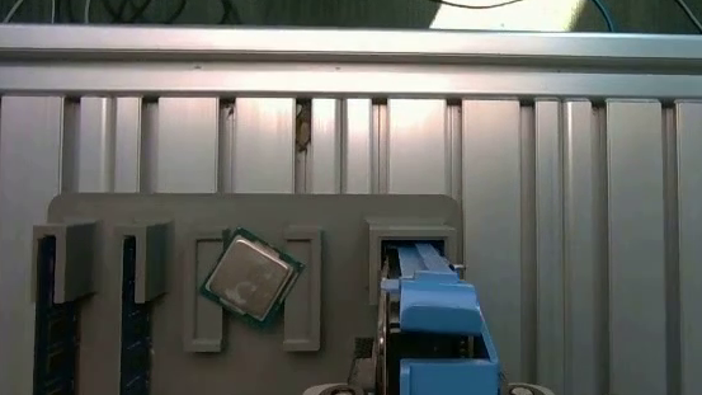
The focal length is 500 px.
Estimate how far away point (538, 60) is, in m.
0.27
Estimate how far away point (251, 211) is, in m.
0.25
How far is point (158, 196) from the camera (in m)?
0.25
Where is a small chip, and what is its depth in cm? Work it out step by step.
Pixel: (253, 276)
Edges: (220, 259), (284, 298)
Size in the image = √((284 − 220)² + (298 − 259)²) = 75 px
True size ≈ 3.6 cm
Distance = focal length × true size ÷ size in the image = 500 × 3.6 ÷ 75 = 24.0 cm
